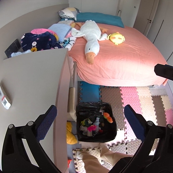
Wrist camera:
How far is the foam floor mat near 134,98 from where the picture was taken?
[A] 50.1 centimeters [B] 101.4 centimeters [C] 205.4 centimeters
B
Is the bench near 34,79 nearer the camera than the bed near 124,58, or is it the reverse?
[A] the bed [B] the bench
B
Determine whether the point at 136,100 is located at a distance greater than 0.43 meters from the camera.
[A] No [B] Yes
B
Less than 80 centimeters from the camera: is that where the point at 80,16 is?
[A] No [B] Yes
A
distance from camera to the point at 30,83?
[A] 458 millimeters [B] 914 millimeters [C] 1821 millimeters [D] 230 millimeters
D
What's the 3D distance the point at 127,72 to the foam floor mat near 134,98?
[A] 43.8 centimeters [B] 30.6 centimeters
A
